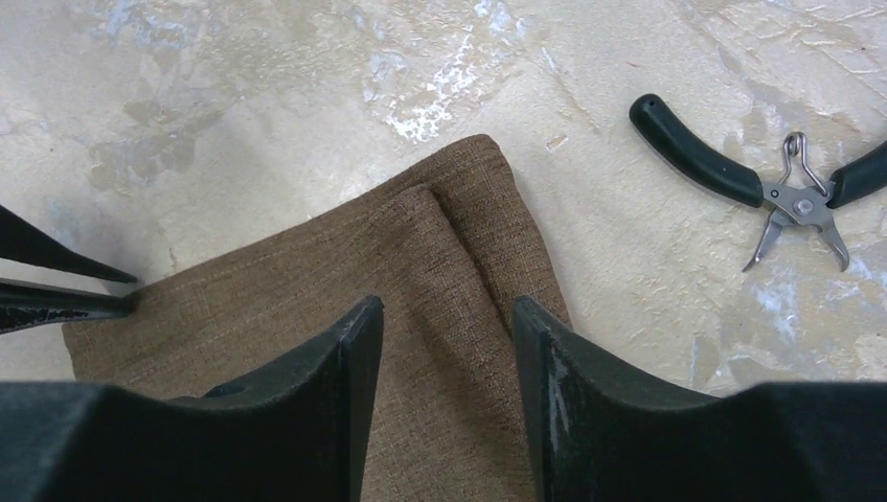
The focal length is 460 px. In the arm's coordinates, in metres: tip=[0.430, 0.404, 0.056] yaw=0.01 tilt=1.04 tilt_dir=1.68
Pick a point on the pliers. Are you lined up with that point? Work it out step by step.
Pliers: pixel (802, 206)
Going straight down, the gripper lands at: (460, 307)
Gap right in the image ≈ 0.125 m
Gap up in the image ≈ 0.036 m
Image right, in the arm's axes = (cos(yaw), sin(yaw)) = (cos(0.01), sin(0.01)) = (1.000, 0.010)
Image up, in the arm's axes = (-sin(yaw), cos(yaw)) = (-0.010, 1.000)
Move = gap right * image right + gap up * image up = 0.125 * (1.000, 0.010) + 0.036 * (-0.010, 1.000) = (0.125, 0.037) m
Goal = tip + move = (0.430, 0.404) + (0.125, 0.037) = (0.555, 0.441) m
Distance to move = sqrt(0.125^2 + 0.037^2) = 0.130 m
Lined up (within 0.02 m)? 0.130 >= 0.02, so no
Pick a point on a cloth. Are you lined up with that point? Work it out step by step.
Cloth: pixel (432, 245)
Going straight down, the gripper lands at: (460, 307)
Gap right in the image ≈ -0.011 m
Gap up in the image ≈ 0.025 m
Image right, in the arm's axes = (cos(yaw), sin(yaw)) = (cos(0.01), sin(0.01)) = (1.000, 0.010)
Image up, in the arm's axes = (-sin(yaw), cos(yaw)) = (-0.010, 1.000)
Move = gap right * image right + gap up * image up = -0.011 * (1.000, 0.010) + 0.025 * (-0.010, 1.000) = (-0.011, 0.025) m
Goal = tip + move = (0.430, 0.404) + (-0.011, 0.025) = (0.419, 0.429) m
Distance to move = sqrt((-0.011)^2 + 0.025^2) = 0.027 m
Lined up (within 0.02 m)? 0.027 >= 0.02, so no
